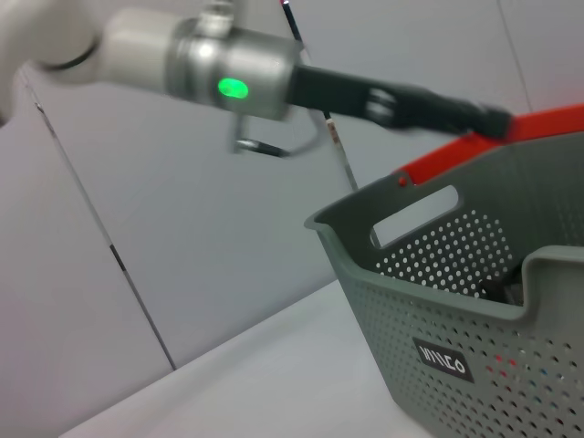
### Which is closer to the camera if you compare pixel (176,285) and pixel (561,152)?
Pixel (561,152).

### Which is closest to the camera between pixel (552,78) and pixel (371,279)?
Pixel (371,279).

### What depth would a depth sensor at the camera report for pixel (457,276)?
About 56.1 cm.

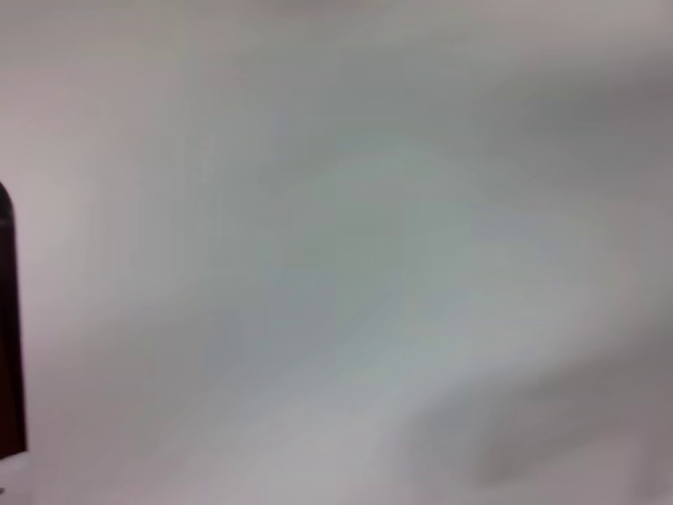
### Which is closer to the camera if you compare pixel (474,310) and pixel (260,130)?
Pixel (474,310).

### Which is closest to the camera between pixel (219,72) and pixel (613,149)?
Pixel (613,149).

### What depth would a depth sensor at the camera report for pixel (53,129)?
About 32.2 cm.

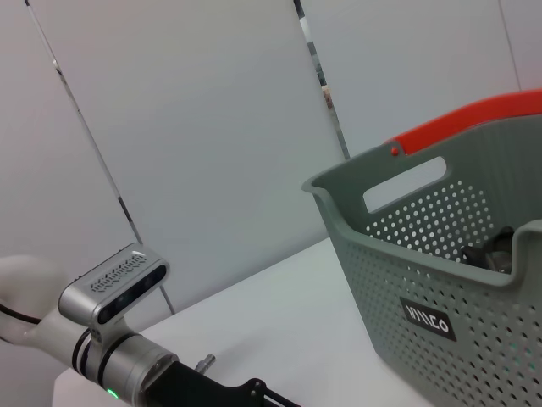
### Which is closer to the camera if you compare pixel (230,345) and pixel (472,127)?
Pixel (472,127).

### Which is closest to the camera between pixel (89,238) and pixel (516,75)?
Pixel (516,75).

### What depth would a depth sensor at the camera report for pixel (202,202)?
About 87.3 cm.

